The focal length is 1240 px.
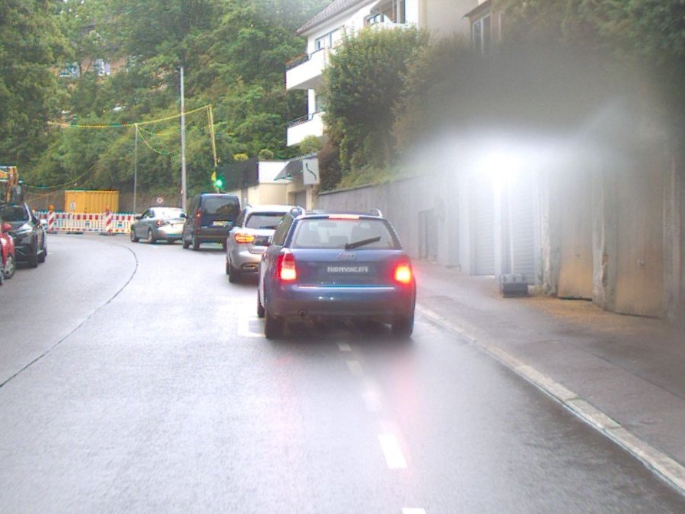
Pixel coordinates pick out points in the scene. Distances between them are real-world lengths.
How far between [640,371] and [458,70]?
26.6 m

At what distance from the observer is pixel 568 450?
7885mm

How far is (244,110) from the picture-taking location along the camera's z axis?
6848 centimetres

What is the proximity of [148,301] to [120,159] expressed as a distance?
54.9 m

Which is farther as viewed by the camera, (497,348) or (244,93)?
(244,93)

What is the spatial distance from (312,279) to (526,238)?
9.68 m

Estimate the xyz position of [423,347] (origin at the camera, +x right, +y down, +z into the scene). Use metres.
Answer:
(0.89, 0.94, 13.55)

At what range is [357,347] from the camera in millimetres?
13633

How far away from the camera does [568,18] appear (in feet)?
51.3

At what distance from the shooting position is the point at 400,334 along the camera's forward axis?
1419cm

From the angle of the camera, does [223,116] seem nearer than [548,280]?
No

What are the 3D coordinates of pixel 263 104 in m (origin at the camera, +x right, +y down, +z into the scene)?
(-4.39, -8.05, 68.62)

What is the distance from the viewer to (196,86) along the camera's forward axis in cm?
7493

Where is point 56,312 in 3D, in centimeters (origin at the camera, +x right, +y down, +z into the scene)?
(-405, 74, 1772)

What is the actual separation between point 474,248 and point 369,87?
14789 mm

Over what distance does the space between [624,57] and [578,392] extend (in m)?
3.48

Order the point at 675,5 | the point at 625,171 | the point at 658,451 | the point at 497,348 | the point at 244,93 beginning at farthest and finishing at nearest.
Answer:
1. the point at 244,93
2. the point at 625,171
3. the point at 497,348
4. the point at 675,5
5. the point at 658,451

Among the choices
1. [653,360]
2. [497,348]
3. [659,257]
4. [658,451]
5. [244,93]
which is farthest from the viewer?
[244,93]

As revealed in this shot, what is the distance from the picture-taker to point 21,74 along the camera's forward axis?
3258 centimetres

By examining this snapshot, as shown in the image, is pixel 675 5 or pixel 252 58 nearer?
pixel 675 5

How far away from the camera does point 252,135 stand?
222ft

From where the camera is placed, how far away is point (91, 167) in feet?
253

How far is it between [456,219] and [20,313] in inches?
495
